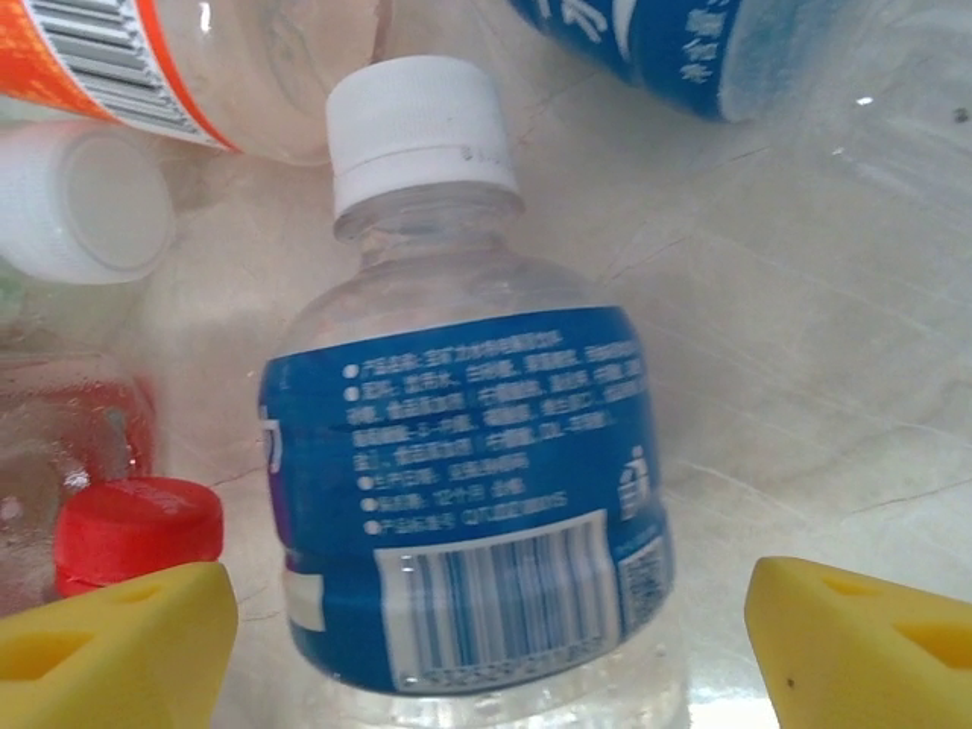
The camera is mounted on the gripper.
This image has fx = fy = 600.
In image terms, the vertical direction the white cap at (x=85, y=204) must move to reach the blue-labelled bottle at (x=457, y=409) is down.
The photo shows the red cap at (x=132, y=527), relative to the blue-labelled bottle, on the left.
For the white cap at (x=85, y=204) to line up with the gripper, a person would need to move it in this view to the right.
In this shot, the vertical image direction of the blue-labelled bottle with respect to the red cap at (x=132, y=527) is up.
